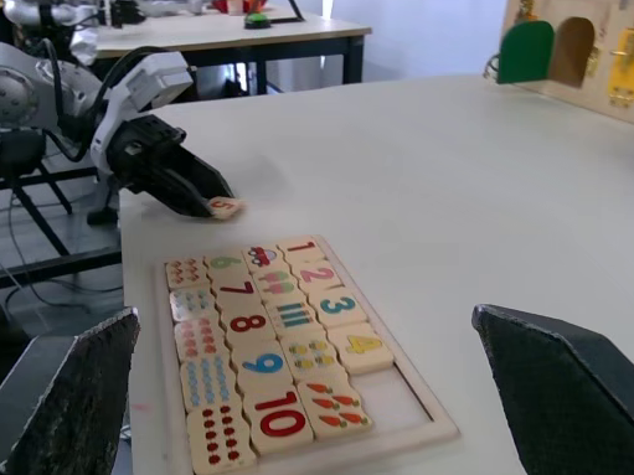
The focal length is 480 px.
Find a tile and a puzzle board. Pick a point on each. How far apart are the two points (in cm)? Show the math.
Tile: pixel (364, 352), depth ≈ 26.2 cm
Puzzle board: pixel (289, 381), depth ≈ 25.0 cm
Gap across the image ≈ 4.3 cm
Depth gap = 26.2 − 25.0 = 1.2 cm
Total distance = √(gap across the image² + depth gap²) = √(4.3² + 1.2²) = 4.5 cm
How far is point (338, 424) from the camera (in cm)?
22.6
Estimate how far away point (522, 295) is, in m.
0.303
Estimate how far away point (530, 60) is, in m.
0.656
